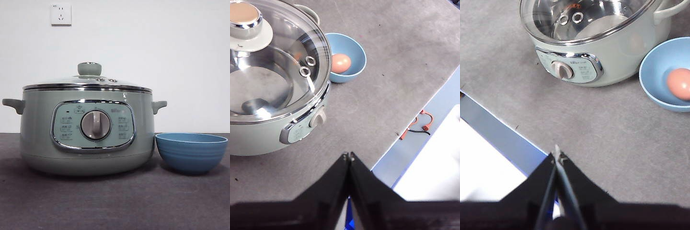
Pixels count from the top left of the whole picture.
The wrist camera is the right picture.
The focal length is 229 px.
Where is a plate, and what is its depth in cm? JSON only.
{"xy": [656, 78], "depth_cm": 37.8}
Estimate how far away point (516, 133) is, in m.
0.468
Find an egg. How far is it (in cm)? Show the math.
Pixel: (684, 83)
Endpoints: (684, 68), (684, 100)
Apparent size = 100 − 68 = 32 px
Real size ≈ 4.9 cm
Depth = focal length × real size / apparent size = 229 × 4.9 / 32 = 35.1 cm
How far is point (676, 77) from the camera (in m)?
0.352
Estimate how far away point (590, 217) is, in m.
0.063
